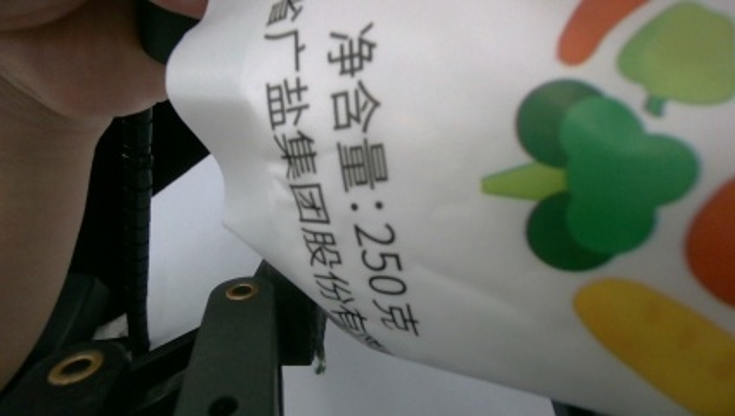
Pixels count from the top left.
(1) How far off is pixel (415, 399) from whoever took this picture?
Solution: Around 15.5 centimeters.
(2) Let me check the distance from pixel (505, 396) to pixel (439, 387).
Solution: Around 2.6 centimeters.
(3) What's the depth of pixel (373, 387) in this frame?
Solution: Around 16.5 centimeters.
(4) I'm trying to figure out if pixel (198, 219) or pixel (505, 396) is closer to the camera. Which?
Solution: Pixel (505, 396).
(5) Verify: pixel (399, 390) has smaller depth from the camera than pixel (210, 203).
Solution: Yes.
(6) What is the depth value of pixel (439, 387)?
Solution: Around 15.4 centimeters.
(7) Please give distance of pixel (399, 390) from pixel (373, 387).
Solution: Around 1.2 centimeters.
